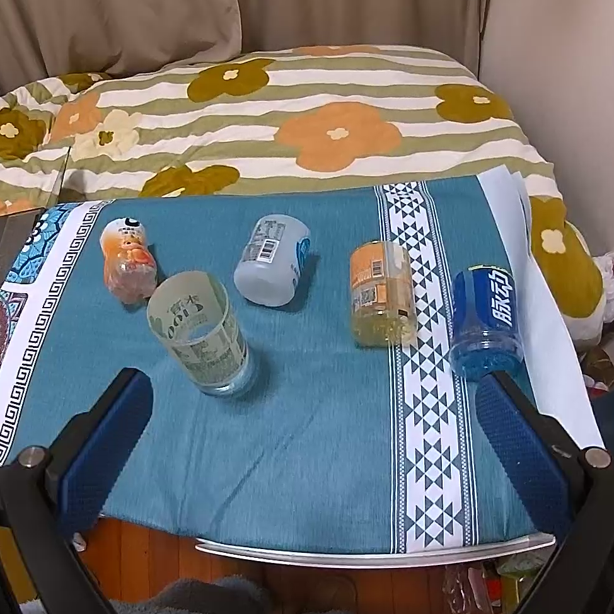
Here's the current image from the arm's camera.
To fit around the white bottle, the fingers should spread 2 inches.
Between the teal cloth seen at [301, 464] and the flowered quilt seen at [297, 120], the more distant from the lens is the flowered quilt.
Relative to the camera, the white bottle sits at a depth of 14 inches.
